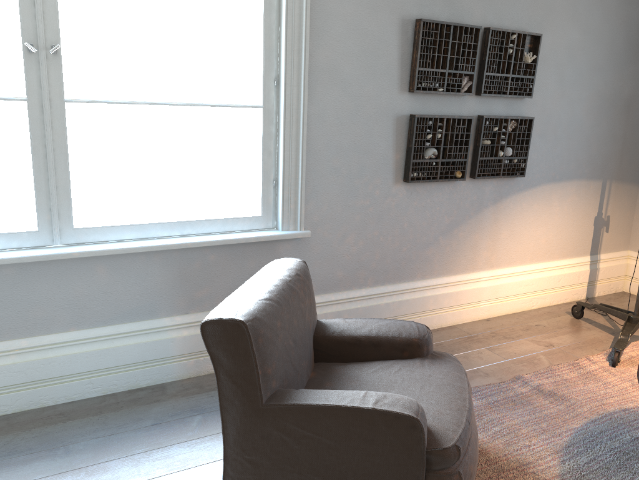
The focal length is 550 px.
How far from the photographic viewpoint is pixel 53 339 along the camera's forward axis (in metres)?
2.68

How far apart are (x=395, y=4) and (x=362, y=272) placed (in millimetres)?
1594

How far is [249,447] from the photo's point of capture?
1.89 meters

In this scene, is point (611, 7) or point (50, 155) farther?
point (611, 7)

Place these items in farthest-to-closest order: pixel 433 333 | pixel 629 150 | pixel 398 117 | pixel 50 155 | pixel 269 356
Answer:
1. pixel 629 150
2. pixel 433 333
3. pixel 398 117
4. pixel 50 155
5. pixel 269 356

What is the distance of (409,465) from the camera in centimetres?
176

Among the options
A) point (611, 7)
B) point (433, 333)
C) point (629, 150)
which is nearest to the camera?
point (433, 333)

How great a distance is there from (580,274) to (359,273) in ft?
6.88

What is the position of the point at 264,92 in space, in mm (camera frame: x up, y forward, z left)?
(771, 2961, 296)

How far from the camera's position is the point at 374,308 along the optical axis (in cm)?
354

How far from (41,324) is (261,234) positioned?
3.84ft

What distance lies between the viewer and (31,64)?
243 centimetres

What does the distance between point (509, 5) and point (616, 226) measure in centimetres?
215

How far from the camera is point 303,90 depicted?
2981mm

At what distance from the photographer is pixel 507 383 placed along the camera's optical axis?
3.01 meters

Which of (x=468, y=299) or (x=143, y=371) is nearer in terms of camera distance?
(x=143, y=371)

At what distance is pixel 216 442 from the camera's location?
8.11 feet

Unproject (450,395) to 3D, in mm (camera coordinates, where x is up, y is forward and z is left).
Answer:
(-588, 2041, -482)

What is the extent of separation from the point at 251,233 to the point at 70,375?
1151 millimetres

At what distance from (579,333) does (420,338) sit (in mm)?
2030

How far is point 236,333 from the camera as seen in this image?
1.81 meters

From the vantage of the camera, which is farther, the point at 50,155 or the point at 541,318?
the point at 541,318

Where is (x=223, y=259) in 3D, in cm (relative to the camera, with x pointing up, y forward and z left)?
(-13, 302, 52)
